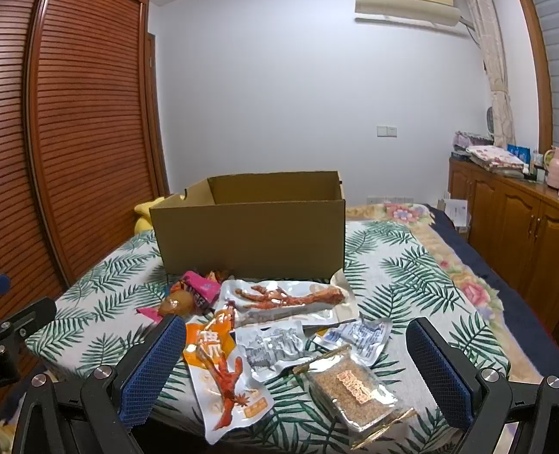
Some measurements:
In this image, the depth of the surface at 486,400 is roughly 0.044 m.
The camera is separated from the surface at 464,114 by 1.750 m.
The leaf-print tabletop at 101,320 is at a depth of 0.316 m.
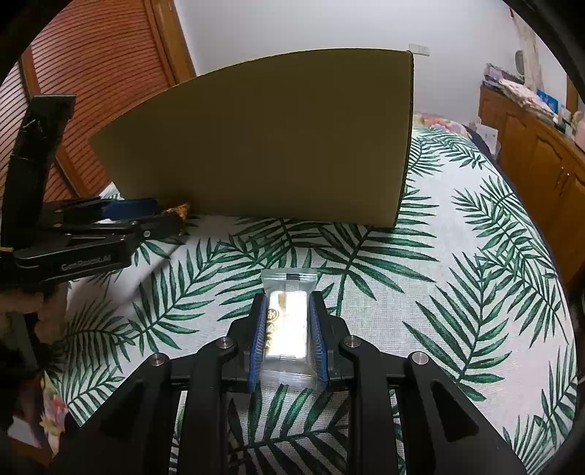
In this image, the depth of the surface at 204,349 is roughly 0.072 m.
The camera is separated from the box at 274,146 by 0.130 m.
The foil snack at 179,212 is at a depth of 0.180 m.
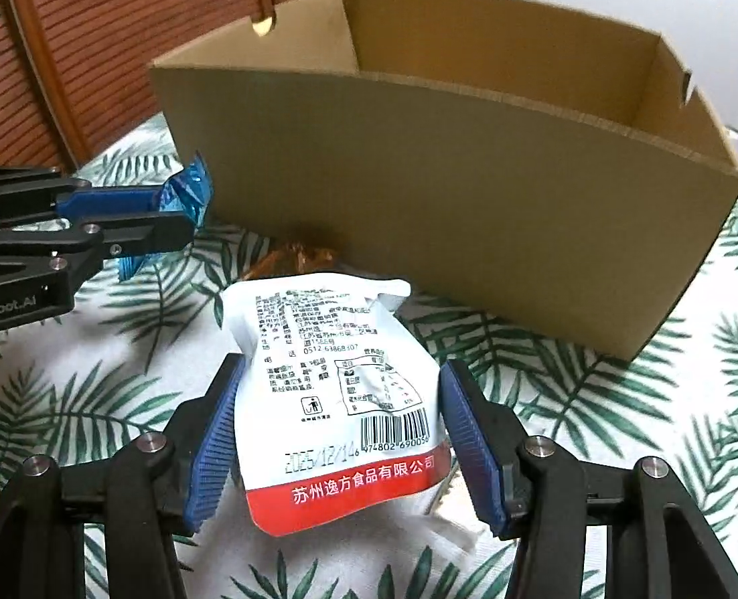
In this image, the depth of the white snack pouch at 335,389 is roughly 0.104 m.
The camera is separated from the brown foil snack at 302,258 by 0.223 m.
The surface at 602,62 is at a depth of 0.261 m.
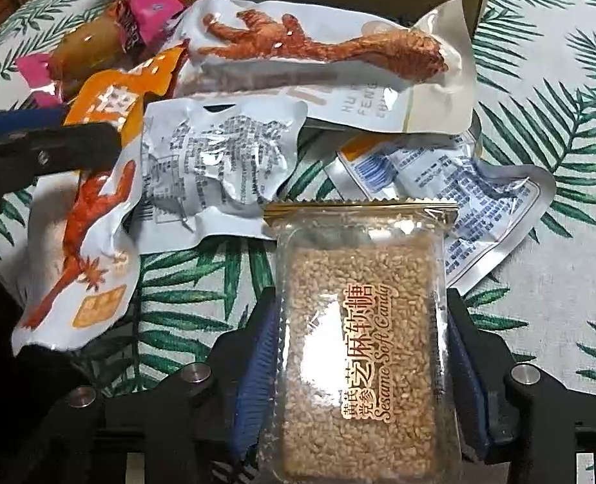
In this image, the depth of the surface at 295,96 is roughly 0.161 m.
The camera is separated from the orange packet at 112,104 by 0.173 m.
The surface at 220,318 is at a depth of 0.133 m.
